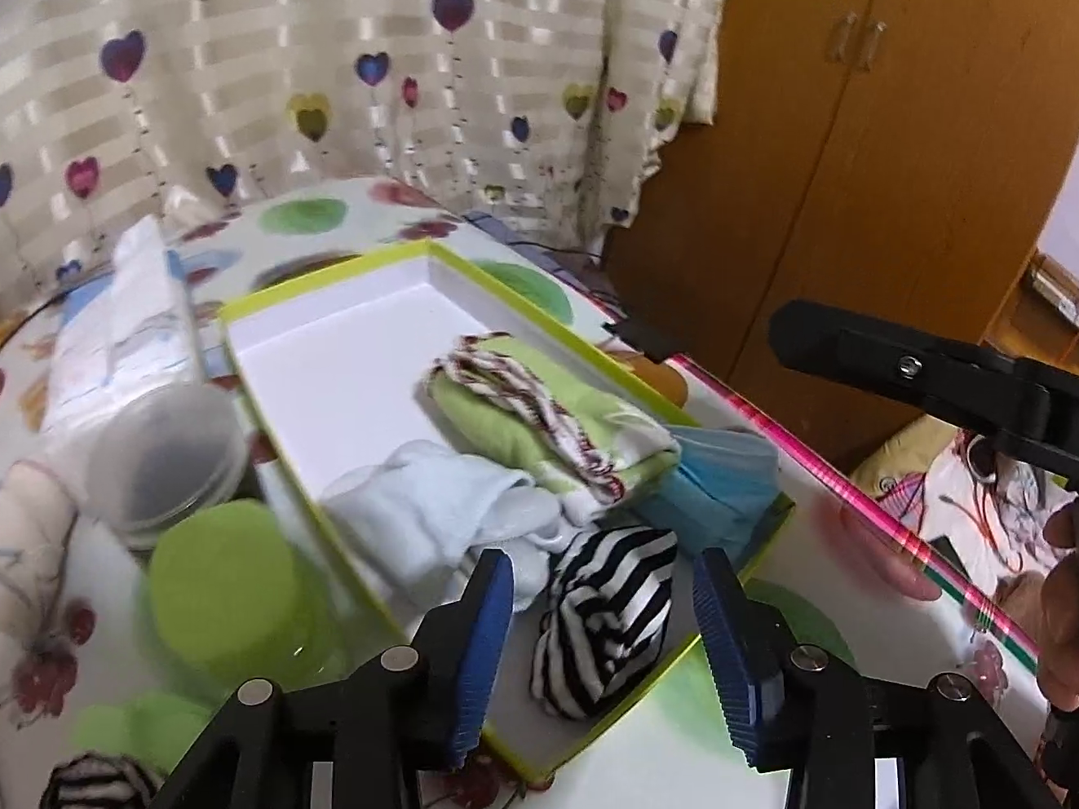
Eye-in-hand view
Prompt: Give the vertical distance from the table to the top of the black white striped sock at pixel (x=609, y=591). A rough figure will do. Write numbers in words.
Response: four centimetres

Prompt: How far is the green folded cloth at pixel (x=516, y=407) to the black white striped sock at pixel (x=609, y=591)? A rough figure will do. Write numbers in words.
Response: eight centimetres

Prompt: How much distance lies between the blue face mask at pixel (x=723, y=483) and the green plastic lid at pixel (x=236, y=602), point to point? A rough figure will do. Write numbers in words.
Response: seventeen centimetres

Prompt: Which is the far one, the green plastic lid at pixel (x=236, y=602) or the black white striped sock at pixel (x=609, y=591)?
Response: the black white striped sock

